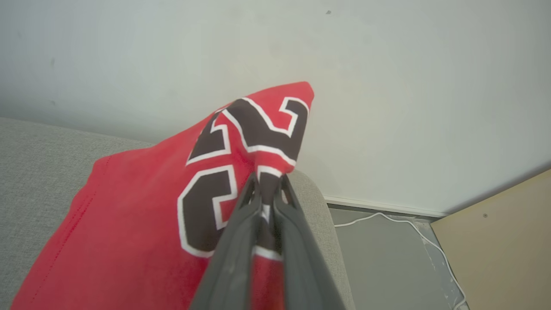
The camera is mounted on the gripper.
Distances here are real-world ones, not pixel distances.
Measured point to point, the point at <118, 29> and the point at <314, 41> are 27.9 cm apart.
Seen from the camera, the point at <118, 29> lies at a depth of 28.2 cm.
From the look of it, the point at <319, 86> is 38.9 cm from the camera.
From the look of it, the point at <300, 68> is 35.8 cm from the camera.
The depth of the point at <310, 23> is 30.0 cm.
Depth comparison of the point at <174, 82> and the point at <293, 20>: the farther is the point at <174, 82>.
The point at <314, 41> has a depth from the camera of 32.4 cm.
